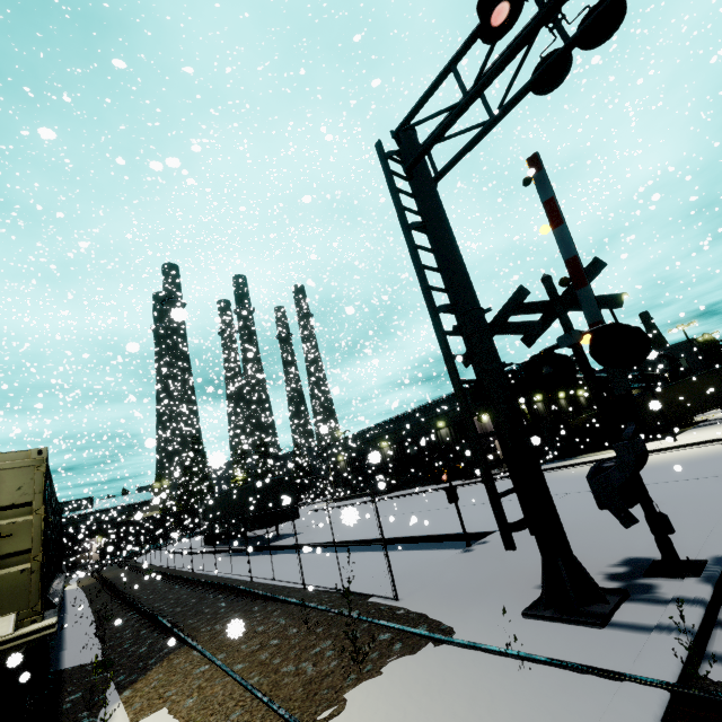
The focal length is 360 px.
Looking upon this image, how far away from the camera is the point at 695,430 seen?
26.2 m

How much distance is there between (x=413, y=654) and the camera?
4852 millimetres

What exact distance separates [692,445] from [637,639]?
2183cm

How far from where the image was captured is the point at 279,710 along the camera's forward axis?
13.7 ft

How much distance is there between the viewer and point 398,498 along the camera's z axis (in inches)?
1367

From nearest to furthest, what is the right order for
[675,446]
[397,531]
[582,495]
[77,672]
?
[77,672] < [582,495] < [397,531] < [675,446]

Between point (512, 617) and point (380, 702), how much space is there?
2.28 metres

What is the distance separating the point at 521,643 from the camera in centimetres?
404

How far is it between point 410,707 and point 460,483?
2854cm

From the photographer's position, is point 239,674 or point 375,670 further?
point 239,674

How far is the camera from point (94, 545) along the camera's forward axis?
200 feet

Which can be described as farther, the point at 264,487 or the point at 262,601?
the point at 264,487

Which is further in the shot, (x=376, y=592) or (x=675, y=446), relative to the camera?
(x=675, y=446)

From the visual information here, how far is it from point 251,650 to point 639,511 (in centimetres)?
937

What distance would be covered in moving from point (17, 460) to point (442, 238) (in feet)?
27.1

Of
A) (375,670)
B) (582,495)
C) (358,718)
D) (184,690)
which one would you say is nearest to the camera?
(358,718)

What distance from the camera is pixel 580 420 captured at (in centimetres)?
3391

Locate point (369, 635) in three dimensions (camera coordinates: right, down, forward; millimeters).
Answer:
(132, 4301, 5652)

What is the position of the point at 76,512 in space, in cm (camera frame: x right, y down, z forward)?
(-4791, 2552, 6072)

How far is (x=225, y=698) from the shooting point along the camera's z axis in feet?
15.6

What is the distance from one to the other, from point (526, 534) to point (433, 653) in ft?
19.3

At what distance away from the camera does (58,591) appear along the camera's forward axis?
8.35 metres

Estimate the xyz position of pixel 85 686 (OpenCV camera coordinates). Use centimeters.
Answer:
(-523, 617, 684)
